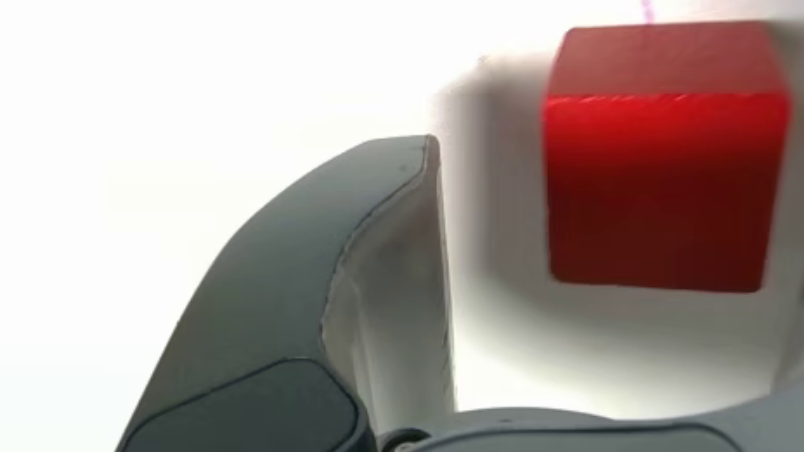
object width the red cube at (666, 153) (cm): 3.8
